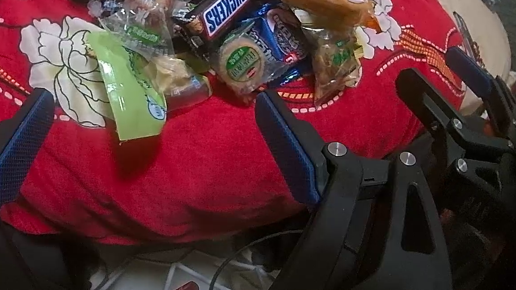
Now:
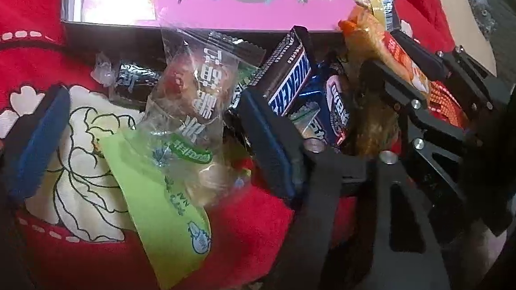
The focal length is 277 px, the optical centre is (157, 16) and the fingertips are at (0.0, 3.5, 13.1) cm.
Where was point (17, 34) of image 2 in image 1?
out of view
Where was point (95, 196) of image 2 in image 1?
[85, 88]
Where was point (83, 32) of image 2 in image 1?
out of view
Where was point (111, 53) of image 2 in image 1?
out of view
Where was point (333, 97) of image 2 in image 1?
[276, 23]
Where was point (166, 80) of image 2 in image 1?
out of view
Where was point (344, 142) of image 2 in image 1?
[298, 61]
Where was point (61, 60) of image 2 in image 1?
[67, 3]
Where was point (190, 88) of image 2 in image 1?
out of view
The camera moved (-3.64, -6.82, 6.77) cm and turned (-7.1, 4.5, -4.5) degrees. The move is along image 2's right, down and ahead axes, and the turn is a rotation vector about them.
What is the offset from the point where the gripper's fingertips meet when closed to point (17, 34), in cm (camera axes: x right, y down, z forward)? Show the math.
Same point in image 1: out of view, so can't triangulate
Depth ≈ 13.6 cm
Right of the camera ≈ -7.6 cm
Down from the camera ≈ 1.0 cm
From the fingertips = (right, down, depth) - fingertips = (-7.6, 1.0, 13.6) - (0.0, 3.5, 13.1) = (-7.6, -2.5, 0.5) cm
Between the fingers? no
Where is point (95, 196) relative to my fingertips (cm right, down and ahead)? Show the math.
Same point in image 1: (85, 88)
Lens distortion: too large to triangulate
Depth ≈ 11.5 cm
Right of the camera ≈ -3.1 cm
Down from the camera ≈ 9.0 cm
From the fingertips = (right, down, depth) - fingertips = (-3.1, 9.0, 11.5) - (0.0, 3.5, 13.1) = (-3.1, 5.5, -1.6) cm
Between the fingers? no
